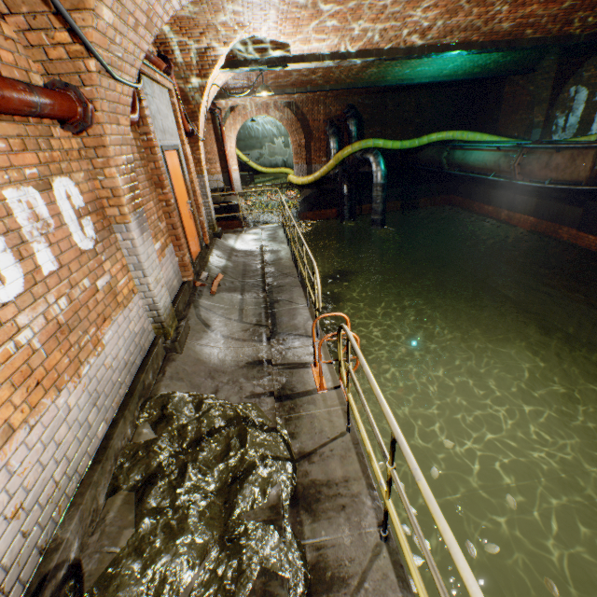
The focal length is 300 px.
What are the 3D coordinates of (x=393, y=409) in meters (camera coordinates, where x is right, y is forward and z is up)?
(3.08, 9.70, -3.62)

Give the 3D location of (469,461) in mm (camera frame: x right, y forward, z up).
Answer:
(4664, 8133, -4435)

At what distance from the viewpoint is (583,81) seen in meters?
11.3

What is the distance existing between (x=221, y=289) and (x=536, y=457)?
30.5 feet

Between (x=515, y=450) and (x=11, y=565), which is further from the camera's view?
(x=515, y=450)

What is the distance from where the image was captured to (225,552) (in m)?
2.19

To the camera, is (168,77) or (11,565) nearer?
(11,565)

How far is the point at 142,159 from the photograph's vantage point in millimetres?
4324

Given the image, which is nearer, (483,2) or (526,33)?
(483,2)

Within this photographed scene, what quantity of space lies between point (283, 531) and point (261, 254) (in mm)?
6617

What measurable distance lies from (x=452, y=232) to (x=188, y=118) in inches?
588

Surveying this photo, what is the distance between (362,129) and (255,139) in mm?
11290

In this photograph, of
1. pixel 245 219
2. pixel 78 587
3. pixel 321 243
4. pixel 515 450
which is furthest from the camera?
pixel 321 243

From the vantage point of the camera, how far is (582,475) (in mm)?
7484

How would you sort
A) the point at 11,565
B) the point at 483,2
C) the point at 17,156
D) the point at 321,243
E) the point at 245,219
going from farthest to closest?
1. the point at 321,243
2. the point at 245,219
3. the point at 483,2
4. the point at 17,156
5. the point at 11,565

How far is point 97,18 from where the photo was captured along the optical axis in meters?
2.26

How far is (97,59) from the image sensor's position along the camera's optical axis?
2369 millimetres

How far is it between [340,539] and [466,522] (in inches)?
257

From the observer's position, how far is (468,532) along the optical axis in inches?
263

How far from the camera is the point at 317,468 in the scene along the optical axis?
2.90 metres

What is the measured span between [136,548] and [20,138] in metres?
3.02

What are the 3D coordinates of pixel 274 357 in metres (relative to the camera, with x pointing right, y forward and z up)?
(-0.35, 4.43, -0.88)

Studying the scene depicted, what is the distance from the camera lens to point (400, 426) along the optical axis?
912 centimetres
